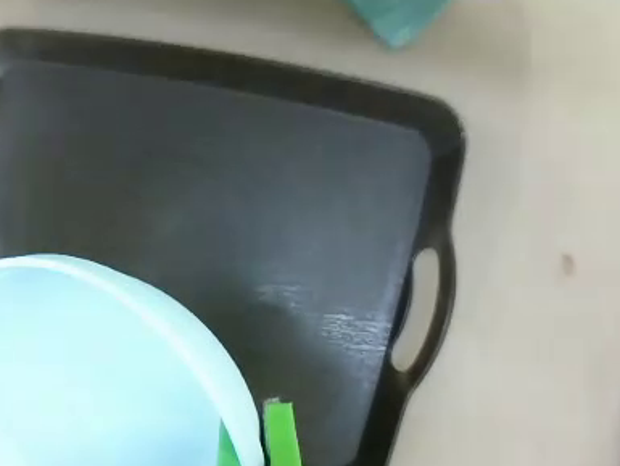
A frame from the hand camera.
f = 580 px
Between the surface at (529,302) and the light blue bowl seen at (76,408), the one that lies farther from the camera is the surface at (529,302).
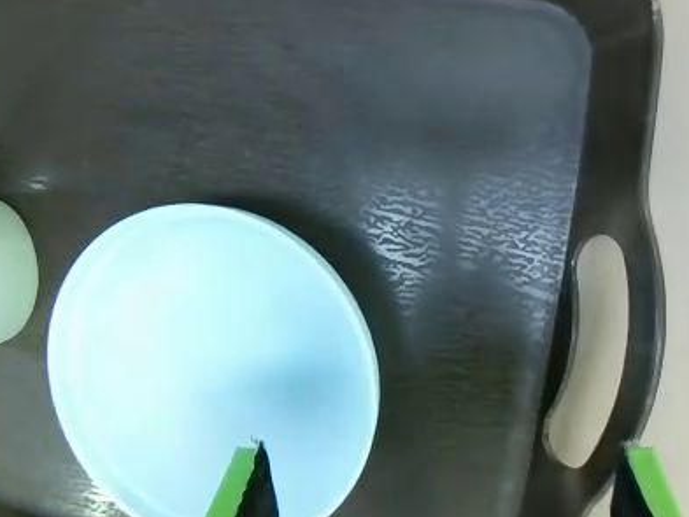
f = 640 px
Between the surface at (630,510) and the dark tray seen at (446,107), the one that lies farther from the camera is the dark tray seen at (446,107).
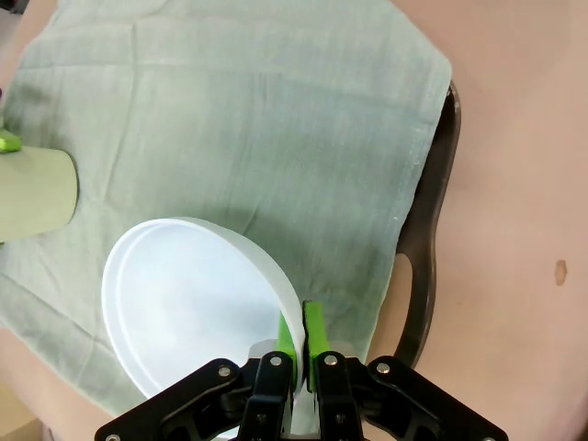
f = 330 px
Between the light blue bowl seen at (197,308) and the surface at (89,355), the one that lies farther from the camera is the surface at (89,355).
